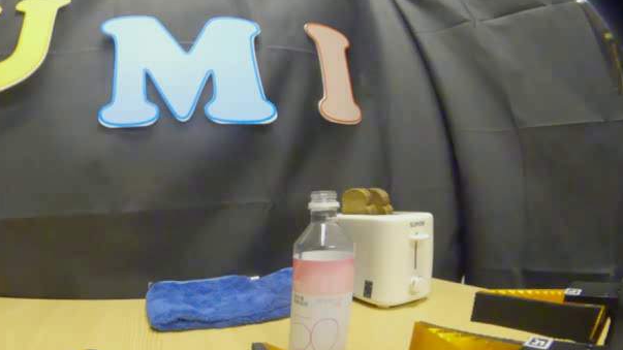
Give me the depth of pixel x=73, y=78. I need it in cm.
53.1 cm
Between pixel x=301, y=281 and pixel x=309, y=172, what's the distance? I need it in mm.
464 mm
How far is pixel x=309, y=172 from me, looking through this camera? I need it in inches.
29.3 in
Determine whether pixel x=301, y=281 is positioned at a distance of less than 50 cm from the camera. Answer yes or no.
yes
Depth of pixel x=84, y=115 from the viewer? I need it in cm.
52.8 cm
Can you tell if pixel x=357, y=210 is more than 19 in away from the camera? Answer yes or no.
yes
